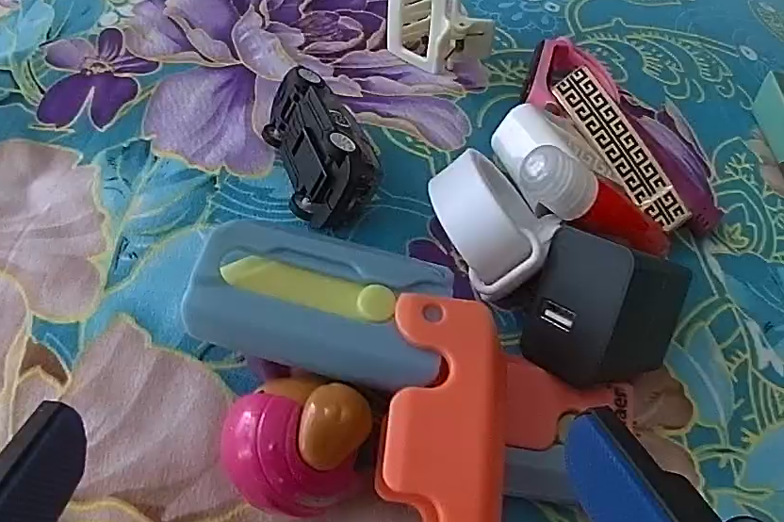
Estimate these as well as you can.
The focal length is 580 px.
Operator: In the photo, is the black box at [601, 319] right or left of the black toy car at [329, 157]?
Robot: right
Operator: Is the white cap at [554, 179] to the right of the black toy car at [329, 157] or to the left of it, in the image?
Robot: right
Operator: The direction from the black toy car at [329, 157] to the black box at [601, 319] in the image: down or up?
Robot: down
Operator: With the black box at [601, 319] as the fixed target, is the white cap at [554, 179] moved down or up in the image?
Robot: down
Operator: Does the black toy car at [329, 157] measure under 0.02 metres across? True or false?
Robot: false
